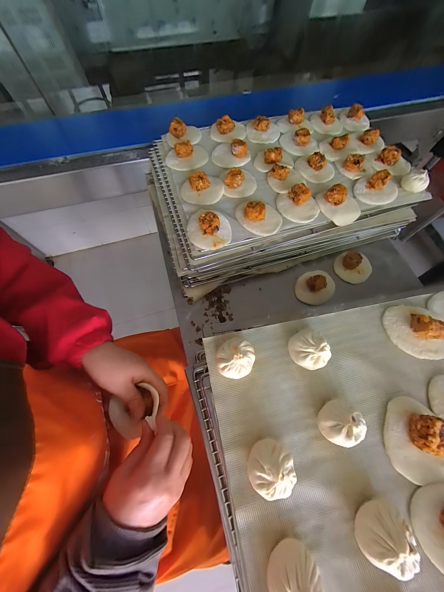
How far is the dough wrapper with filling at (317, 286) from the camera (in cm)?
49.4
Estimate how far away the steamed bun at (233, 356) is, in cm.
29.2
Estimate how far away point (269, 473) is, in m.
0.223
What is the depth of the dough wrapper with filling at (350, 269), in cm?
51.8
